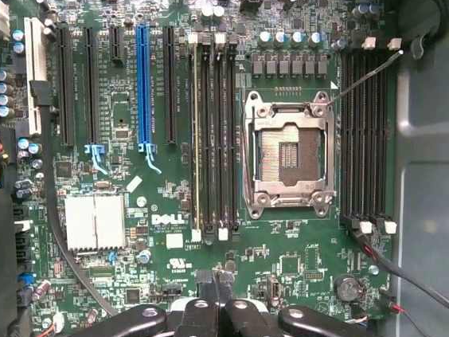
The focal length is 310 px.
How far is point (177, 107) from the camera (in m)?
0.251
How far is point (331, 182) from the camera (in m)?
0.258
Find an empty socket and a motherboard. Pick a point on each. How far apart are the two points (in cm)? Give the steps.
Empty socket: pixel (288, 154), depth ~ 25.5 cm
Motherboard: pixel (178, 229), depth ~ 25.8 cm
Offset across the image ~ 10.9 cm
Depth offset = 25.8 - 25.5 = 0.3 cm
Total distance = sqrt(offset across the image**2 + depth offset**2) = sqrt(10.9**2 + 0.3**2) = 10.9 cm
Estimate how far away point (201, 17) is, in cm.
24.8
